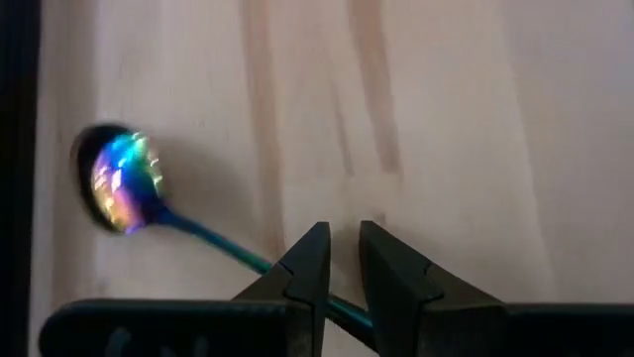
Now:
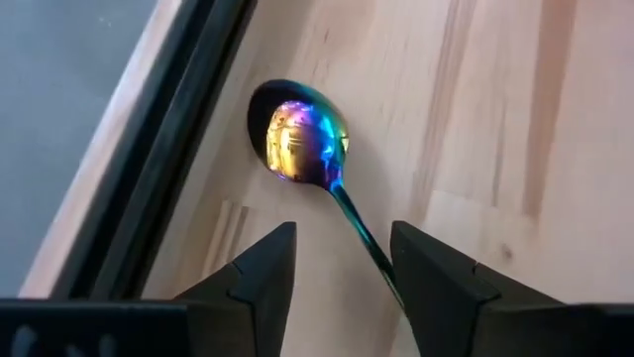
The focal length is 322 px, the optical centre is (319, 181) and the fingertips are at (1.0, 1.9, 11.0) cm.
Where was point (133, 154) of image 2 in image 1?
out of view
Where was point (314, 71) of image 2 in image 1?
[122, 105]
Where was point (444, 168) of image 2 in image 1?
[286, 154]
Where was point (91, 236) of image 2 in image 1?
out of view
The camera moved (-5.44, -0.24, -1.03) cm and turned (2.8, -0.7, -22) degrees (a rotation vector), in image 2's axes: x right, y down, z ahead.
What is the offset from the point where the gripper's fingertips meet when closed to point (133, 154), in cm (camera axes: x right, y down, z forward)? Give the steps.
In image 1: out of view, so can't triangulate
Estimated depth ≈ 10.6 cm
Right of the camera = (x − centre x) × depth / focal length = (133 − 319) × 10.6 / 322 = -6.1 cm
Down from the camera = (y − centre y) × depth / focal length = (154 − 181) × 10.6 / 322 = -0.9 cm
From the fingertips = (right, down, depth) − fingertips = (-6.1, -0.9, 10.6) − (1.0, 1.9, 11.0) = (-7.1, -2.8, -0.4) cm
If I closed now, would that point be between the fingertips? no
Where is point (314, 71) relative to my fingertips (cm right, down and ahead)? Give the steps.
In image 1: (122, 105)
Lens distortion: small
Corrected for the turn = (122, 105) rotated by (-2.8, 0.7, 22) degrees = (169, 56)
Disparity in x = 169 − 314 = -145 px
Pixels from centre = 169 − 319 = -150 px
Depth = (focal length × move right − pixels from centre × move ahead) / disparity = (322 × (-5.44) − (-150) × (-1.03)) / (-145) = (-1751.68 − 154.5) / (-145) = -1906.18 / (-145) = 13.1 cm
Right of the camera = (x − centre x) × depth / focal length = (314 − 319) × 13.1 / 322 = -0.2 cm
Down from the camera = (y − centre y) × depth / focal length = (71 − 181) × 13.1 / 322 = -4.5 cm
From the fingertips = (right, down, depth) − fingertips = (-0.2, -4.5, 13.1) − (1.0, 1.9, 11.0) = (-1.2, -6.4, 2.1) cm
If I closed now, would that point be between the fingertips? no
